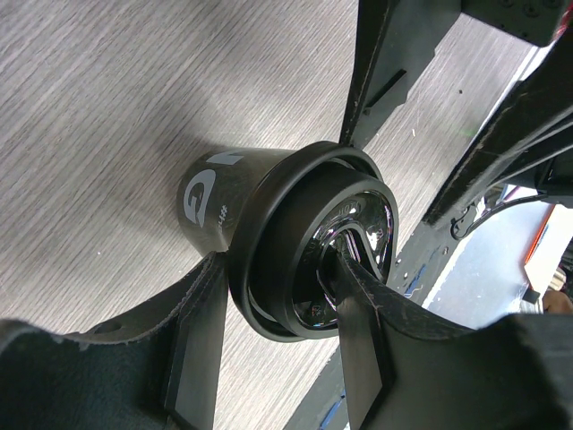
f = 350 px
What's the distance to the point at [374, 213] from the camera position? A rough figure will do.
6 in
Please determine how far apart the point at [211, 55] and the point at [75, 181] are. A rough figure will do.
4 in
whats closer to the camera the point at [522, 155] or the point at [40, 260]
the point at [522, 155]
Can you tell if the point at [404, 46] is closer to the camera than the point at [246, 385]? Answer yes or no.
yes
Would you say the point at [75, 181] sits under 5 in away from the camera? Answer yes or no.
no
